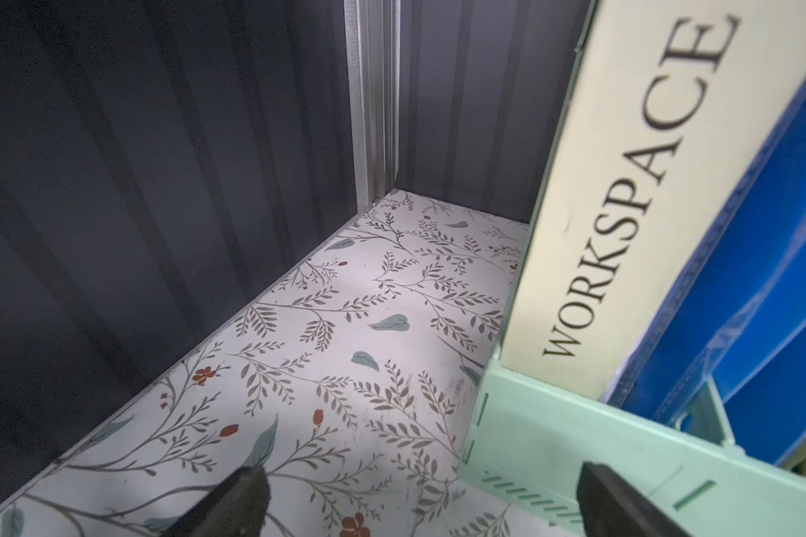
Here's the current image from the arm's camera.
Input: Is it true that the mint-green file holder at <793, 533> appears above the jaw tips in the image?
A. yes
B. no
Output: B
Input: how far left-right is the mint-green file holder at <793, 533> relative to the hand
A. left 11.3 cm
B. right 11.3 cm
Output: B
